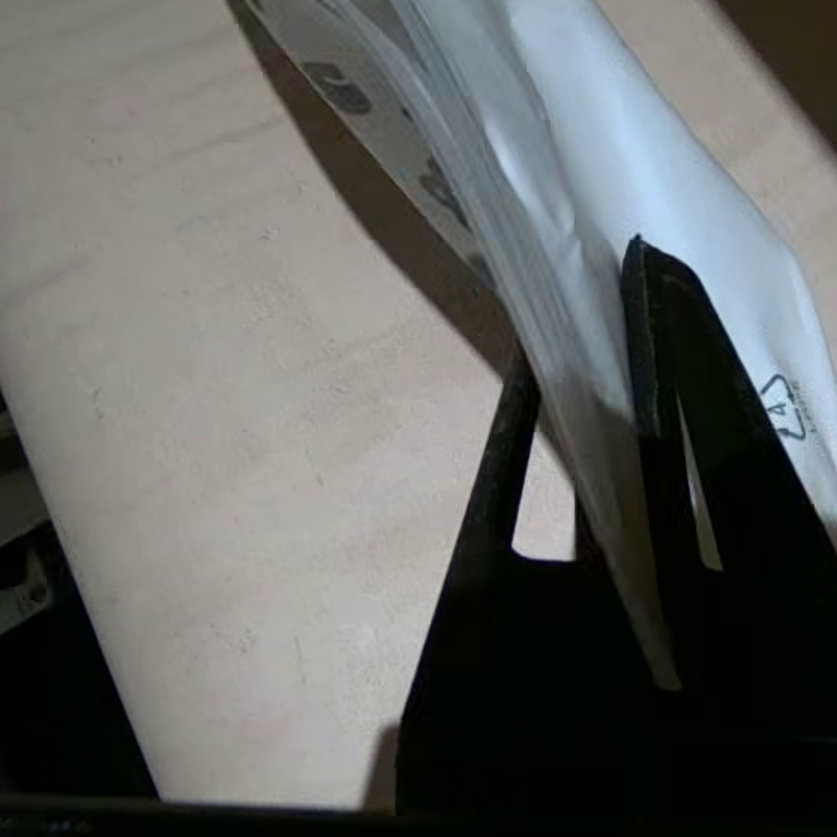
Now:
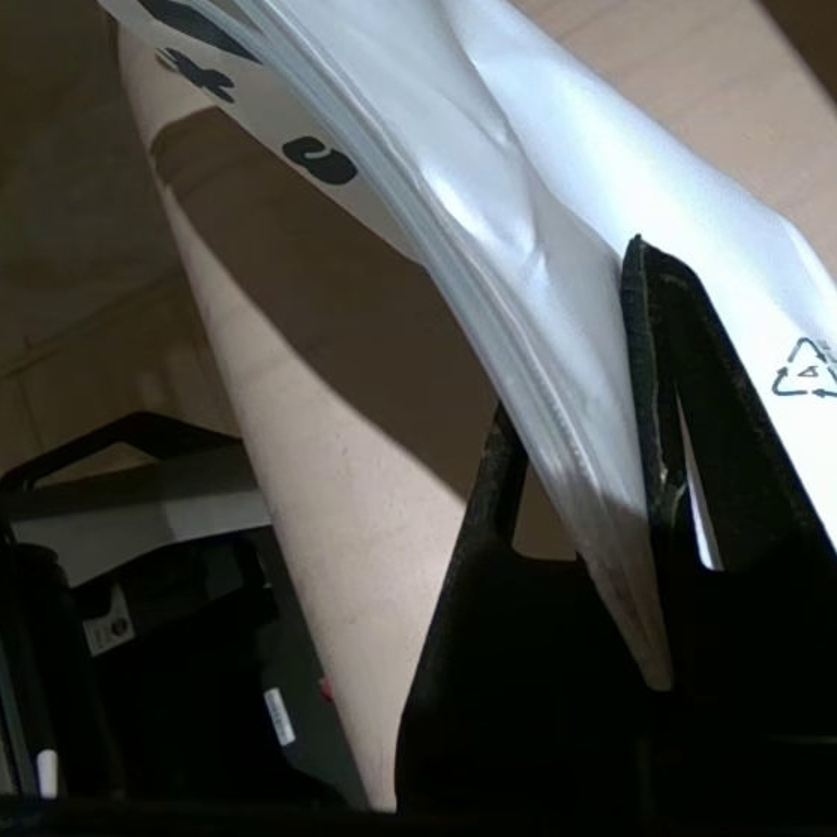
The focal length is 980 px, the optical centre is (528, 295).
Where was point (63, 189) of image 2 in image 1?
out of view
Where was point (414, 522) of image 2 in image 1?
[178, 474]
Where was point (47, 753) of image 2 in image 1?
out of view
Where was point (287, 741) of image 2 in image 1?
hidden
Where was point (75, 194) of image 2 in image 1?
out of view
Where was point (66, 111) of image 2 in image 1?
out of view
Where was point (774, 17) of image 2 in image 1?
out of view
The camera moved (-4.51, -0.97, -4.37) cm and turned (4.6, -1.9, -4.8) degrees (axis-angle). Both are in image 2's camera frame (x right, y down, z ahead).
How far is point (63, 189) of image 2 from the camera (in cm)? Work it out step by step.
In image 1: out of view, so can't triangulate
Estimated depth ≈ 123.9 cm
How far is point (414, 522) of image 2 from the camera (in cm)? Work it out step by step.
In image 1: (178, 474)
Lens distortion: small
With the camera's turn undone = (178, 474) rotated by (-4.6, 1.9, 4.8) degrees = (192, 525)
Shift in x = 192 - 414 = -222 px
Pixels from centre = 192 - 528 = -336 px
Depth = (focal length · move right - pixels from centre · move ahead) / shift = (980 · (-4.51) - (-336) · (-4.37)) / (-222) = (-4419.8 - 1468.32) / (-222) = -5888.12 / (-222) = 26.5 cm
